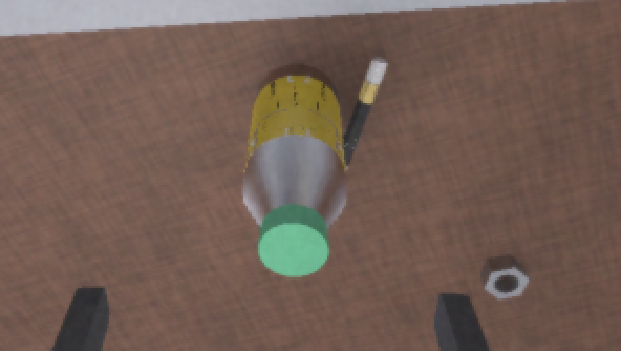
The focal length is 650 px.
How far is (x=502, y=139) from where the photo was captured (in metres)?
0.41

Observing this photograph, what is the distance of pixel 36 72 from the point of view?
14.90 inches

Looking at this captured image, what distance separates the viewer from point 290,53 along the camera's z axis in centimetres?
37.3

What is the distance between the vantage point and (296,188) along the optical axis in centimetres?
29.2

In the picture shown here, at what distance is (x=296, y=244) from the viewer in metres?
0.28

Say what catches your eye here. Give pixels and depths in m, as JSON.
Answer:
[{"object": "pencil", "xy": [363, 108], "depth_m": 0.385}, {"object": "nut", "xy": [500, 282], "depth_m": 0.472}, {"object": "bottle", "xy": [294, 169], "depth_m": 0.297}]

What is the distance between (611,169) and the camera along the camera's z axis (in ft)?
1.38

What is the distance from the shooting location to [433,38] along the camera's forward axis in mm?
369

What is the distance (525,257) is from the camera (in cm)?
46.4
